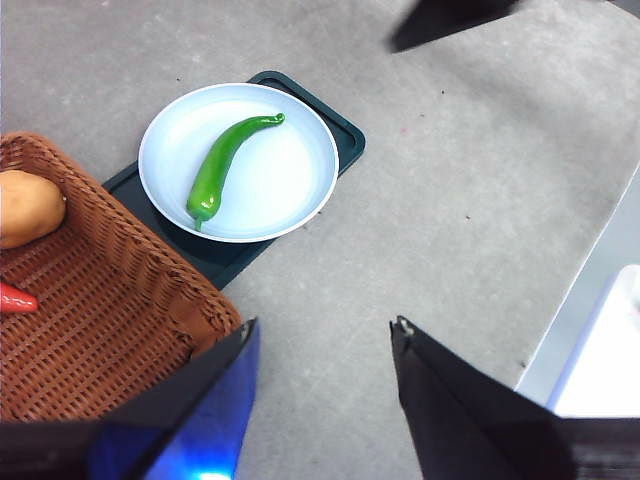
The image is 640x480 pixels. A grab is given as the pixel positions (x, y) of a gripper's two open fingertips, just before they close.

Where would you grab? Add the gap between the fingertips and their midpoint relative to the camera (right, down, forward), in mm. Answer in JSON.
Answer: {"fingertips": [[190, 166], [244, 165]], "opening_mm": 56, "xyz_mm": [-117, -80, 484]}

